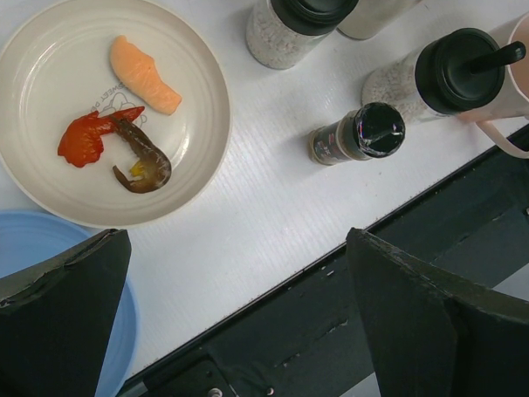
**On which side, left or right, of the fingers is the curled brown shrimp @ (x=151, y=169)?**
left

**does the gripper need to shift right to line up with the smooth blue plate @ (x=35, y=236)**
no

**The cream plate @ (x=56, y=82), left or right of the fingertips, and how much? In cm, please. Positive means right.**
-15.9

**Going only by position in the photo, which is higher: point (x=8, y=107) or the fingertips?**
point (x=8, y=107)

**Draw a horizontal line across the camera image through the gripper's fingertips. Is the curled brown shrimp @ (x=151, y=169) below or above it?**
above

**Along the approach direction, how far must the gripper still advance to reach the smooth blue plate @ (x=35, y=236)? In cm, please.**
9.6

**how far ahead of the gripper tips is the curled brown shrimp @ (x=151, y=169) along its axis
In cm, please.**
14.9

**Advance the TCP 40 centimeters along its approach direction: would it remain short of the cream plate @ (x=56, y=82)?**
no

